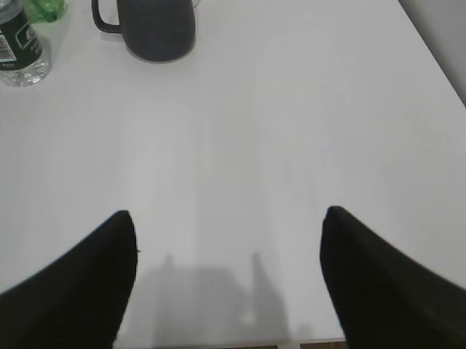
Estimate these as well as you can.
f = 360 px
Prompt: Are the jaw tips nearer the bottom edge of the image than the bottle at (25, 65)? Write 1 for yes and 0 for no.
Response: 1

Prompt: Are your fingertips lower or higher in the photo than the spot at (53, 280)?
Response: Higher

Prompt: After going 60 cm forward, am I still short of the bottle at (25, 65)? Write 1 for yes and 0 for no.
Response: 0

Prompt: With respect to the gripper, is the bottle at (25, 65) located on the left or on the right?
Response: Left

